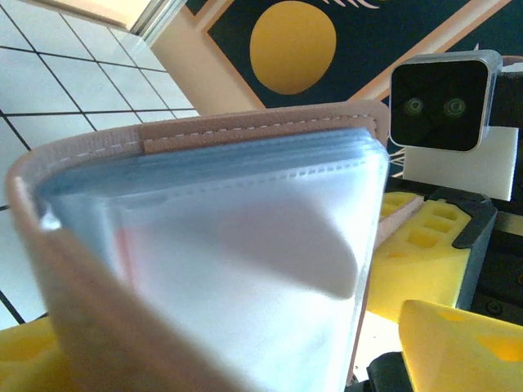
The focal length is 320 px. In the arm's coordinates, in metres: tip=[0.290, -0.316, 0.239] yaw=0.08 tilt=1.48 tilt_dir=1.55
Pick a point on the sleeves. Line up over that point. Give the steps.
Sleeves: pixel (246, 244)
Going straight down, the gripper lands at: (264, 315)
Error right in the picture ≈ -0.026 m
Error up in the picture ≈ -0.005 m, after correcting for the viewing angle (in raw pixels, the point is above the landing spot)
Picture right, in the arm's axes = (cos(yaw), sin(yaw)) = (cos(0.08), sin(0.08)) = (0.997, 0.080)
Picture up, in the arm's axes = (-sin(yaw), cos(yaw)) = (-0.080, 0.997)
Move = error right × picture right + error up × picture up = -0.026 × (0.997, 0.080) + (-0.005) × (-0.080, 0.997) = (-0.026, -0.007) m
Target = tip + move = (0.290, -0.316) + (-0.026, -0.007) = (0.264, -0.323) m
Distance to move = √((-0.026)² + (-0.007)²) = 0.027 m
Lined up already (within 0.02 m)? 0.027 ≥ 0.02, so no
